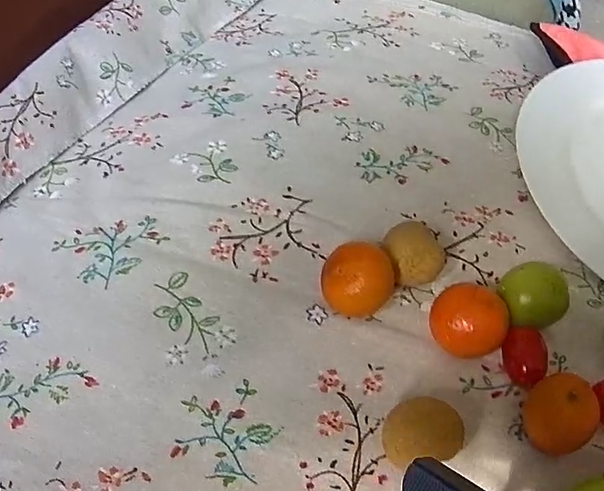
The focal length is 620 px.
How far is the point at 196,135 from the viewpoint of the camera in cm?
35.1

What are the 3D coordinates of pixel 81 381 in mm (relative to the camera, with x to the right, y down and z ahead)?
(-91, 56, 243)

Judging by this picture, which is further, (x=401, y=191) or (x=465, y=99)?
(x=465, y=99)

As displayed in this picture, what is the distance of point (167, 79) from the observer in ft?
1.31

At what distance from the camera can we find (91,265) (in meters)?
0.28

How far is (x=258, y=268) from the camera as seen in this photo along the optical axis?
0.29 metres

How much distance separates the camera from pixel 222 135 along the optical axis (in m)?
0.35

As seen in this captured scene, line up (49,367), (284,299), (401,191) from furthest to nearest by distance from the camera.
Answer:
(401,191)
(284,299)
(49,367)

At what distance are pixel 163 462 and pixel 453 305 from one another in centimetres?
13.0

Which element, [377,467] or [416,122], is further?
[416,122]

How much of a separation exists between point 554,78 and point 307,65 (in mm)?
162

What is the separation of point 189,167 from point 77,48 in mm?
118

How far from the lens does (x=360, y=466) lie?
0.738ft

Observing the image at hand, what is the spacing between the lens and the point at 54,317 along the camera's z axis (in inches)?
10.43

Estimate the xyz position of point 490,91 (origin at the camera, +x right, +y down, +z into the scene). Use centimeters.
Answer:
(12.7, -10.3, 39.6)

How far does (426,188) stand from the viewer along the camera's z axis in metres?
0.33

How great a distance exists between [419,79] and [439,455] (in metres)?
0.27

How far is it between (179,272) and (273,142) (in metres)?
0.10

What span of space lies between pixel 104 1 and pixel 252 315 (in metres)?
0.27

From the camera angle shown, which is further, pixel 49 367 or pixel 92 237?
pixel 92 237

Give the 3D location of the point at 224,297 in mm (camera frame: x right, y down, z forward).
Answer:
(-34, 23, 274)

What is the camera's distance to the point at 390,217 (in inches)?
12.11

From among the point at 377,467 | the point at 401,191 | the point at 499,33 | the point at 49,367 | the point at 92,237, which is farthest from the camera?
the point at 499,33
